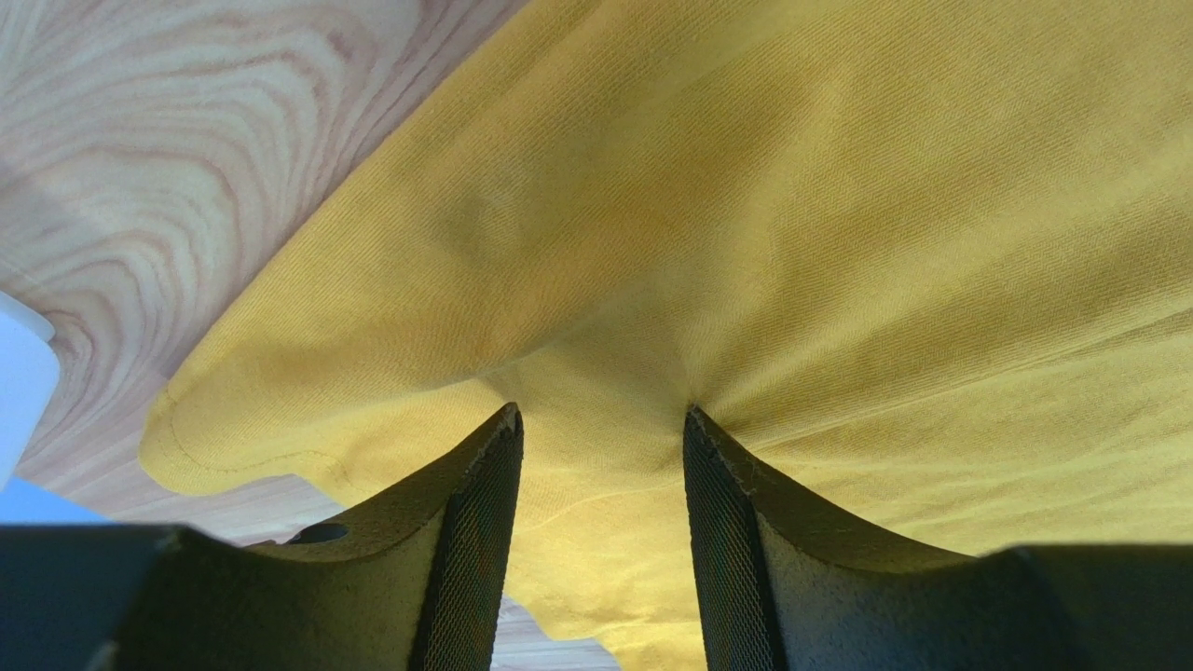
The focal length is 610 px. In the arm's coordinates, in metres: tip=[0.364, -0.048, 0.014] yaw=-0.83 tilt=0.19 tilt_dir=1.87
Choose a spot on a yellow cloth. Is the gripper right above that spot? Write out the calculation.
Yellow cloth: at (809, 215)
Where the gripper would land: (603, 412)
Error right in the image ≈ 0.035 m
Error up in the image ≈ 0.062 m
Image right, in the arm's axes = (cos(yaw), sin(yaw)) = (cos(-0.83), sin(-0.83)) = (0.675, -0.738)
Image up, in the arm's axes = (-sin(yaw), cos(yaw)) = (0.738, 0.675)
Move = error right * image right + error up * image up = 0.035 * (0.675, -0.738) + 0.062 * (0.738, 0.675) = (0.069, 0.016) m
Target = tip + move = (0.364, -0.048) + (0.069, 0.016) = (0.433, -0.032) m
Length of the move = sqrt(0.069^2 + 0.016^2) = 0.071 m
Lined up (within 0.02 m)? 0.071 >= 0.02, so no
